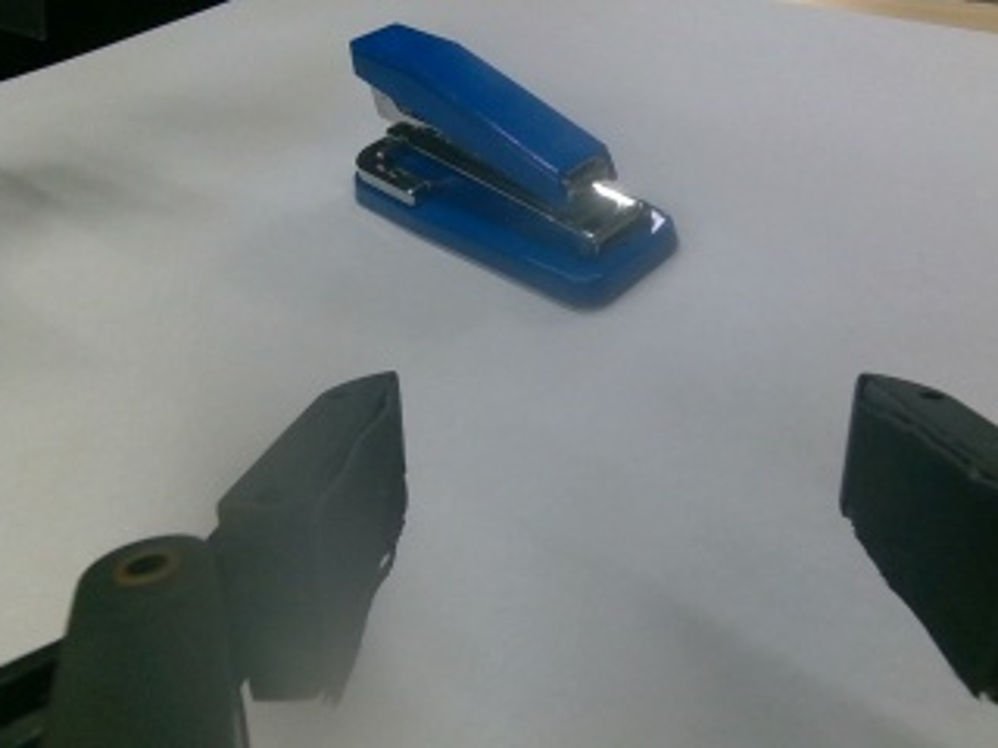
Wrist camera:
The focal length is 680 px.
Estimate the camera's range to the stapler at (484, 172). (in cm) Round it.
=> About 23 cm.
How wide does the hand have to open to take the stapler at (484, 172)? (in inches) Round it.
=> About 2 in.
